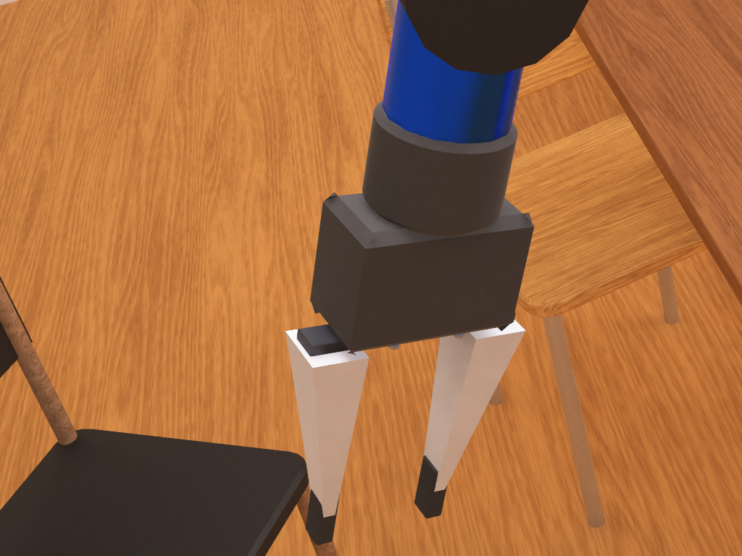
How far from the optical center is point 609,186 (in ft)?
6.792

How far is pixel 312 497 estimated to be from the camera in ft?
2.082

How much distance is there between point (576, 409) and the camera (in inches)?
77.54

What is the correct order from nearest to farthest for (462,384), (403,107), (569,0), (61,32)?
(569,0)
(403,107)
(462,384)
(61,32)

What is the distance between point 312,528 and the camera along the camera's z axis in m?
0.640

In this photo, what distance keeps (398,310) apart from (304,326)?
223.8 centimetres

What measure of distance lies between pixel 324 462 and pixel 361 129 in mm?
2930

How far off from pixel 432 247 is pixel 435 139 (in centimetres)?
5.2

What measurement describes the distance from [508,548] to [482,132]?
167.8 cm

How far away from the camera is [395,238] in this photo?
0.543 metres

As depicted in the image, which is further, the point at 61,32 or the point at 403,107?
the point at 61,32

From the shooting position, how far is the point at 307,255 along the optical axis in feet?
9.948

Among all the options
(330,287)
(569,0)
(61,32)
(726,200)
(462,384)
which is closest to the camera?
(569,0)

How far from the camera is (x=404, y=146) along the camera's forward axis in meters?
0.526

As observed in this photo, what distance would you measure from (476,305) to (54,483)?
1338 mm

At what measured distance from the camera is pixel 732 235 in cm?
133.1

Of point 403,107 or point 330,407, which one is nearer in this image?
point 403,107

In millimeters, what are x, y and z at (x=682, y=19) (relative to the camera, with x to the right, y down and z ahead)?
(426, -353, 1771)

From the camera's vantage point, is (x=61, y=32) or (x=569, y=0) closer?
(x=569, y=0)

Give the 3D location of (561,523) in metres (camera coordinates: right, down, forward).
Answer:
(0.314, 0.404, 2.131)

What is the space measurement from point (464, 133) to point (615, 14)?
1.392 m

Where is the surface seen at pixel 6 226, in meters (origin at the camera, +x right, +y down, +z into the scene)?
(-0.998, -0.140, 3.555)

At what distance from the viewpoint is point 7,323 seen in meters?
1.749
